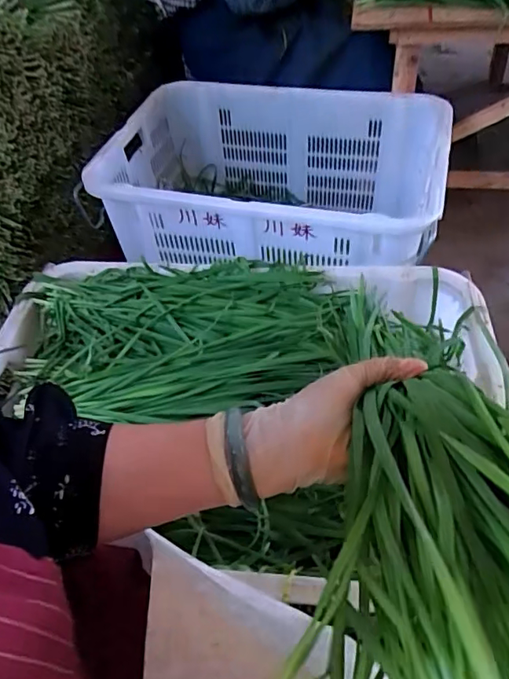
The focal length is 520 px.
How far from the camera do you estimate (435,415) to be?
0.980ft

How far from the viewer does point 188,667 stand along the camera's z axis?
0.33 m

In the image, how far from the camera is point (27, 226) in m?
1.01

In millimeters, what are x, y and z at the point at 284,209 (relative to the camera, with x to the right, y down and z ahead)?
(52, -225, 899)

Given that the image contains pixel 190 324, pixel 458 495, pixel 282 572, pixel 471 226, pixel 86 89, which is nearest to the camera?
pixel 458 495

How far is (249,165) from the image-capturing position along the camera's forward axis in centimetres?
135.9

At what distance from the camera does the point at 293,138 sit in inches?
50.18

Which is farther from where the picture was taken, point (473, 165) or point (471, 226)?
point (471, 226)

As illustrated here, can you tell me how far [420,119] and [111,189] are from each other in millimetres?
705

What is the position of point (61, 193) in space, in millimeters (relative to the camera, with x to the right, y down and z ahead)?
(-423, -319, 1138)

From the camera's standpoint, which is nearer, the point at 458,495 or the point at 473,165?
the point at 458,495

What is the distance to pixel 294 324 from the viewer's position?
2.416 feet

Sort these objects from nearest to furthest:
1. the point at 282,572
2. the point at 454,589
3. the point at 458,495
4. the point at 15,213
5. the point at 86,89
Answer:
the point at 454,589, the point at 458,495, the point at 282,572, the point at 15,213, the point at 86,89

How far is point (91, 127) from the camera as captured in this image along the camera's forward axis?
119.0 centimetres

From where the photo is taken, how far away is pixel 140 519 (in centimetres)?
33.2

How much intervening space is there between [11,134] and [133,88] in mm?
457

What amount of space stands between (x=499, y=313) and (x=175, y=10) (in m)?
1.05

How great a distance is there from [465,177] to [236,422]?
1.17 meters

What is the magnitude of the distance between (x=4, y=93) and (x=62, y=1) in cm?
27.7

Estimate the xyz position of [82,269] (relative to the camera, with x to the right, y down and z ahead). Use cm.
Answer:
(-27.2, -11.1, 81.9)

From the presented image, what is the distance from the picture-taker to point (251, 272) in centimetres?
78.1

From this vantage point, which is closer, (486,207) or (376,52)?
(376,52)

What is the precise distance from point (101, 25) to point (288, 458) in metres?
1.14
